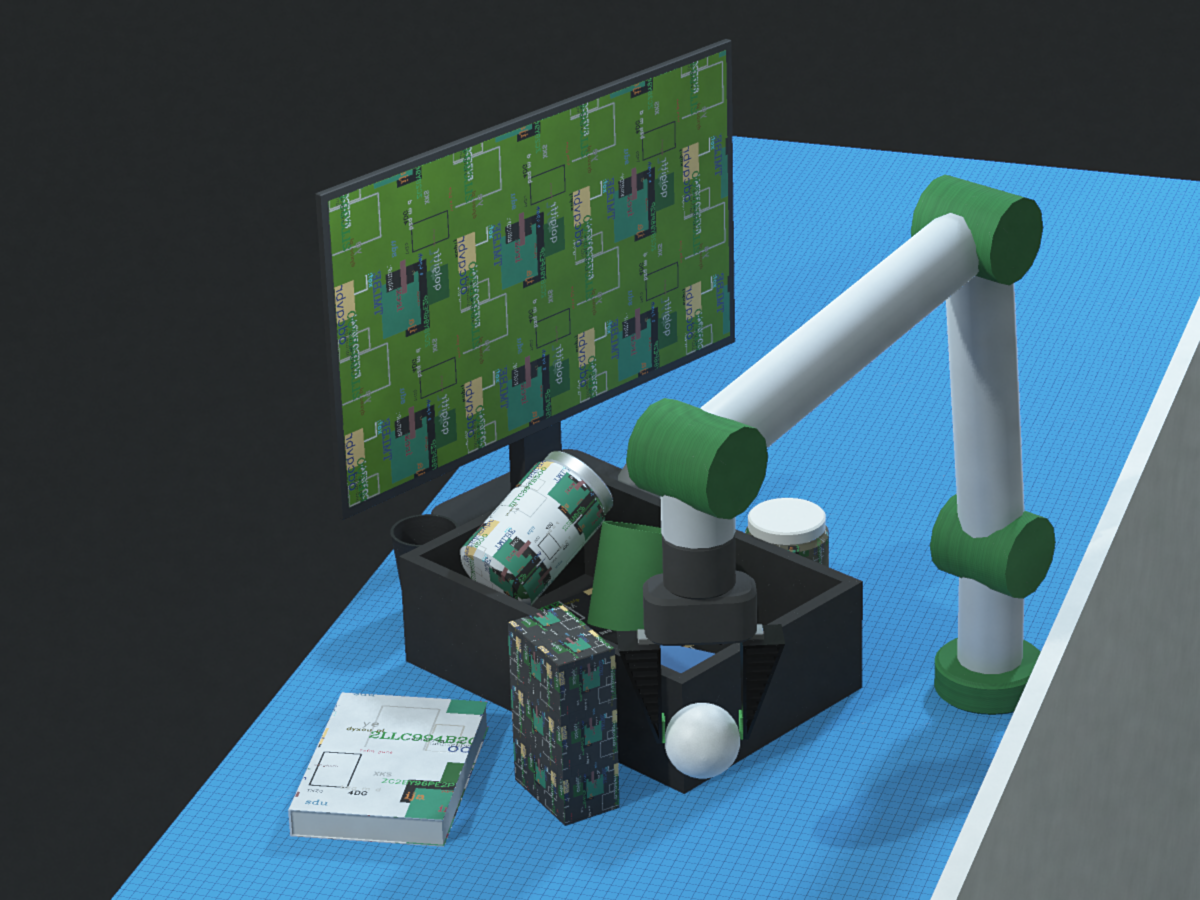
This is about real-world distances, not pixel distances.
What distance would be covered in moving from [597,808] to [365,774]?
22.1 centimetres

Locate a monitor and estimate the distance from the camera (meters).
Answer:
[526, 280], 3.722 meters

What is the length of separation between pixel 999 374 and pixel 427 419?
672 mm

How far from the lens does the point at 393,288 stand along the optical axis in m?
3.587

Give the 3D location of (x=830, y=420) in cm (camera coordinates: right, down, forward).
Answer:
(26.2, -3.4, 404.0)

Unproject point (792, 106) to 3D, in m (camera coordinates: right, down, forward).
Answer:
(0.391, -0.698, 7.224)

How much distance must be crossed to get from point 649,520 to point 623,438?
1.315 ft

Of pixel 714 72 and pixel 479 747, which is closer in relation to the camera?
pixel 479 747

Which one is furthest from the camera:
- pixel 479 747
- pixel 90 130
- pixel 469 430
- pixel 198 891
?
pixel 90 130

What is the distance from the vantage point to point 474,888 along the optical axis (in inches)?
126.35

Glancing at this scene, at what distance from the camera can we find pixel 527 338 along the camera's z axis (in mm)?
3750

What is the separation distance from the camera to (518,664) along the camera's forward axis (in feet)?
10.815

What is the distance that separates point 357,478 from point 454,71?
3914 mm

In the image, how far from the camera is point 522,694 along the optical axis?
330.6cm

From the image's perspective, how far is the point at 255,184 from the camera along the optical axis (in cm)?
693.3

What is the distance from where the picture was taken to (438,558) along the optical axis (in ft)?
11.640

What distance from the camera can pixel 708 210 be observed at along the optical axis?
153.28 inches

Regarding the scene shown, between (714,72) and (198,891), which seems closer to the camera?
(198,891)

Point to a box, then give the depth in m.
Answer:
(564,714), 3.244 m
